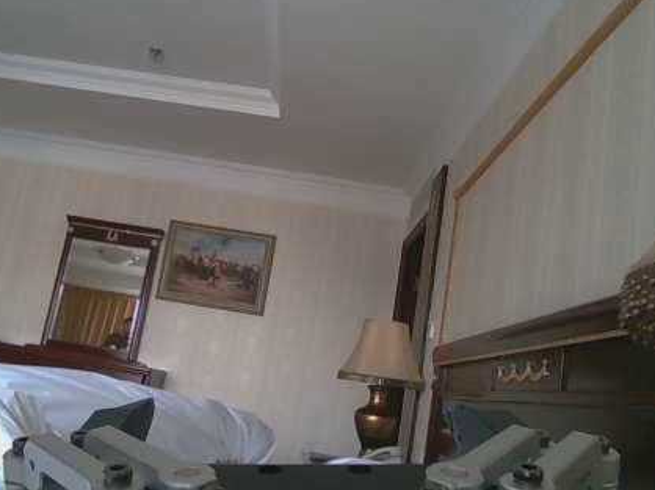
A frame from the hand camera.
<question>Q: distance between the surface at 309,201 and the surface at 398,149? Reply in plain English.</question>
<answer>Roughly 0.87 metres.</answer>
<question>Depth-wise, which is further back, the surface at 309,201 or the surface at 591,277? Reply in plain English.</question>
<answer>That's the surface at 309,201.</answer>
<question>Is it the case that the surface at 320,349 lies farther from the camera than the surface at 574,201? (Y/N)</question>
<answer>Y</answer>
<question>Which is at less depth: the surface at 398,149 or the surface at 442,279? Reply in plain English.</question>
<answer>the surface at 442,279</answer>
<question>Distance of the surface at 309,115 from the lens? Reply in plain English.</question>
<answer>The depth is 3.52 metres.</answer>
